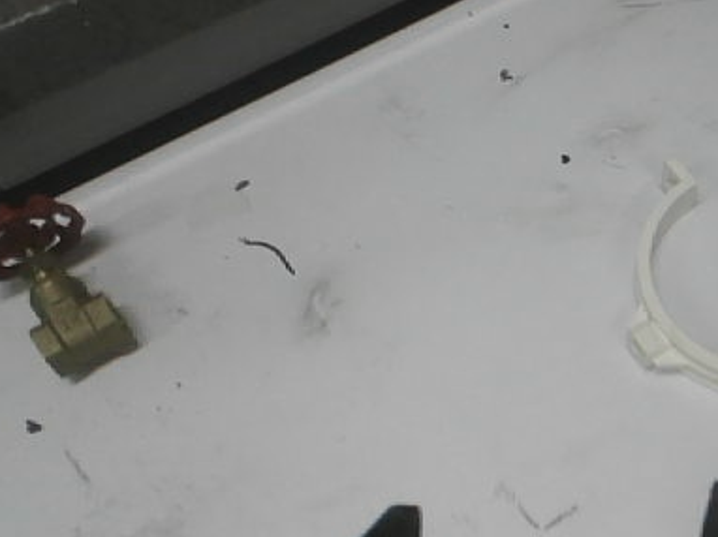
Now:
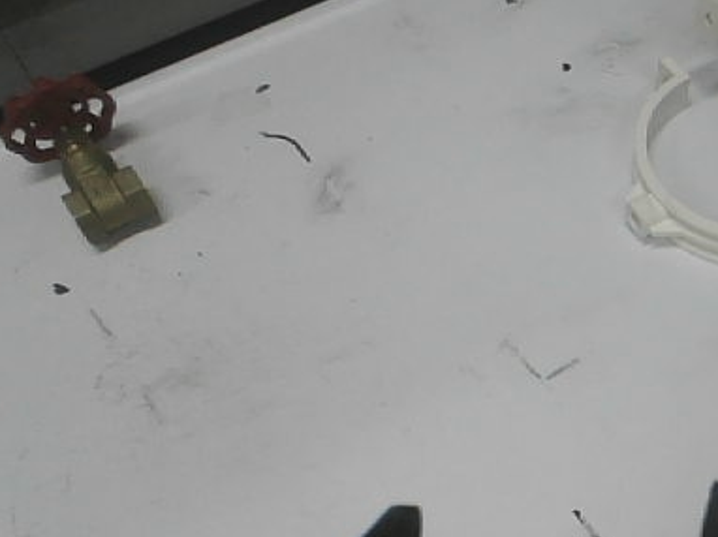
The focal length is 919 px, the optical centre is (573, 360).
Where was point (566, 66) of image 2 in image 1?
[565, 158]
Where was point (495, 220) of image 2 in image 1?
[490, 342]
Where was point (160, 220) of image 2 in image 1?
[136, 345]
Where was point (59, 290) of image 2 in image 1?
[31, 427]
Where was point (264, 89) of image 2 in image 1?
[243, 186]
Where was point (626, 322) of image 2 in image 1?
[628, 463]
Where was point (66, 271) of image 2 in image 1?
[39, 405]
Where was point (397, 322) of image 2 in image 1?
[388, 463]
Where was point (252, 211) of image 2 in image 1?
[234, 332]
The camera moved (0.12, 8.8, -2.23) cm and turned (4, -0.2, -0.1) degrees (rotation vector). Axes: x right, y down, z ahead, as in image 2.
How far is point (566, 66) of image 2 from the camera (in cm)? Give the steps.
In image 1: (565, 158)
Lens distortion: small
Corrected for the turn = (565, 158) rotated by (-4, 0.2, 0.1) degrees = (569, 224)
Shift in y = 224 - 66 = 158 px
Pixels from centre = 224 - 360 = -136 px
Depth = (focal length · move down - pixels from centre · move ahead) / shift = (919 · 8.8 - (-136) · (-2.23)) / 158 = (8087.2 - 303.28) / 158 = 7783.92 / 158 = 49.3 cm
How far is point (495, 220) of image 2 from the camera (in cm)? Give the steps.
In image 1: (490, 342)
Lens distortion: small
Corrected for the turn = (490, 342) rotated by (-4, 0.2, 0.1) degrees = (493, 406)
Shift in y = 406 - 220 = 186 px
Pixels from centre = 406 - 360 = 46 px
Depth = (focal length · move down - pixels from centre · move ahead) / shift = (919 · 8.8 - 46 · (-2.23)) / 186 = (8087.2 - (-102.58)) / 186 = 8189.78 / 186 = 44.0 cm
